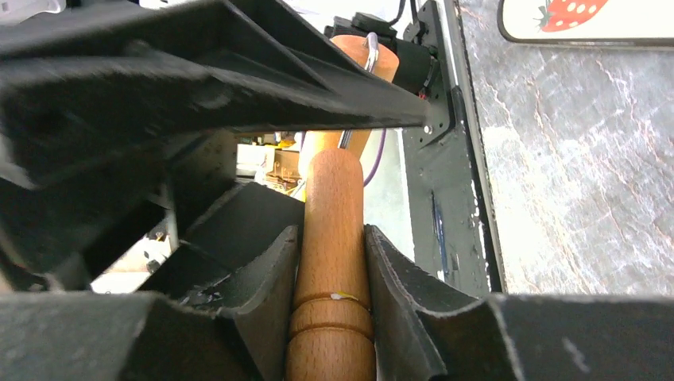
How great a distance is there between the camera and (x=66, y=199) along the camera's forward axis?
91 mm

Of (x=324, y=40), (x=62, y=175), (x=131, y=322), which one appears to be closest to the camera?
(x=131, y=322)

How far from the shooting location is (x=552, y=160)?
27.8 cm

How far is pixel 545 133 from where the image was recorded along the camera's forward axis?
0.940ft

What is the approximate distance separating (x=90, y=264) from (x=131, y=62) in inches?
3.40

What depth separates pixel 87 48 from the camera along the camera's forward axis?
0.07m

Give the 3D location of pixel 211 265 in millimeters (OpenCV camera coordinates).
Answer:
(-52, 31, 143)

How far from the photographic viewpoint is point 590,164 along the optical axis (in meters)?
0.25

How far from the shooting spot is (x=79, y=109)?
2.57 inches

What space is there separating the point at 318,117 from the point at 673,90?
9.43 inches

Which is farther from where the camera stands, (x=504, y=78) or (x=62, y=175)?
(x=504, y=78)

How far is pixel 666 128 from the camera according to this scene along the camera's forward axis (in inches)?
8.26

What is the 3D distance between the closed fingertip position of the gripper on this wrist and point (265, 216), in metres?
0.04

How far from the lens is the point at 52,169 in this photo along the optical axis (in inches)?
2.65

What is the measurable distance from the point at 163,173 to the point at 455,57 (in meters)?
0.38

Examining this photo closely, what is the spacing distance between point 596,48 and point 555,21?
0.162ft

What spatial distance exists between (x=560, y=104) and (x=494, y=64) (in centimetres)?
9.5

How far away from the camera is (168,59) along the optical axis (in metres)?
0.08

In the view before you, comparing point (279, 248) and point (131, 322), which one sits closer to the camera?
point (131, 322)

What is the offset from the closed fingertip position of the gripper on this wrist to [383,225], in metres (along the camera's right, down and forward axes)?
(0.075, 0.033, 0.374)

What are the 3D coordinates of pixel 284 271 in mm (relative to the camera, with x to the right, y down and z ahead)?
(-14, 22, 95)

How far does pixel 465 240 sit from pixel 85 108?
1.162 ft

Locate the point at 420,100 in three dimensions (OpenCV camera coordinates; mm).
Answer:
(32, -34, 128)

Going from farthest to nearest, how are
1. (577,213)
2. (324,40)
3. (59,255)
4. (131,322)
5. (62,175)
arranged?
(577,213) → (324,40) → (59,255) → (62,175) → (131,322)

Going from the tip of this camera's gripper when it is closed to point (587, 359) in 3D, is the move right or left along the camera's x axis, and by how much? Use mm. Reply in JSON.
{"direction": "right", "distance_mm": 24}

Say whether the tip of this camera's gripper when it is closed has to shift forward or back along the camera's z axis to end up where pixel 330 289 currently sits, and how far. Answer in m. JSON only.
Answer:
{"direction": "back", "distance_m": 0.041}
